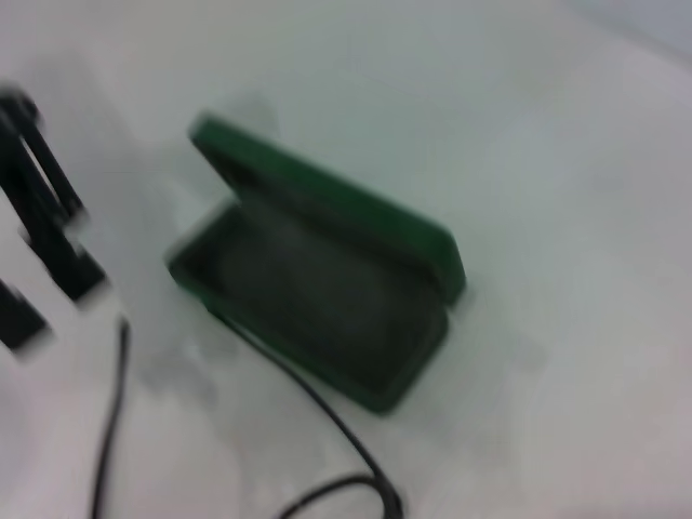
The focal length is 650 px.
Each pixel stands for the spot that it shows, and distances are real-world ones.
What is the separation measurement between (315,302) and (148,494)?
12.8 centimetres

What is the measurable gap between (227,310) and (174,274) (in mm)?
41

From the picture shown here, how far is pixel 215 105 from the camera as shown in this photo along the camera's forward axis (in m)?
0.487

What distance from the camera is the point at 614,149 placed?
0.421 meters

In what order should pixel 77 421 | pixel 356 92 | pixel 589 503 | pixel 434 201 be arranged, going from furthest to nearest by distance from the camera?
pixel 356 92, pixel 434 201, pixel 77 421, pixel 589 503

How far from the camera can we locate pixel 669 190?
39.7cm

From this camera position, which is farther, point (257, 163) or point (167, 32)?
point (167, 32)

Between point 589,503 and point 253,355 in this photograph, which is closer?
point 589,503

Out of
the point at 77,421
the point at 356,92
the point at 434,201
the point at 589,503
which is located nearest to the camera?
the point at 589,503

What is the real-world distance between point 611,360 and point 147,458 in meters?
0.241

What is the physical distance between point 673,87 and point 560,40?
3.46 inches

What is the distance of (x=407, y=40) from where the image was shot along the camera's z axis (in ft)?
1.671

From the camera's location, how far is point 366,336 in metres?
0.349

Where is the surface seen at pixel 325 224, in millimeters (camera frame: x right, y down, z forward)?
(-15, -20, 349)

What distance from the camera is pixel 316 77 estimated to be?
0.495 m

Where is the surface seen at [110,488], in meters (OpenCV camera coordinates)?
(-0.119, 0.111, 0.325)

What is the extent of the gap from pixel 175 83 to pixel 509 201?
0.893 ft

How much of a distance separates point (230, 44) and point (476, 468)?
38.1 centimetres

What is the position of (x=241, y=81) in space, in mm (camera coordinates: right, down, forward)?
(-85, -138, 501)

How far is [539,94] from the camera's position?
1.503ft

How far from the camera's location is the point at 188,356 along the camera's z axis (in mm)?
366

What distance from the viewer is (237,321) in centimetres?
36.8

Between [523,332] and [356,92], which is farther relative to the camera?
[356,92]
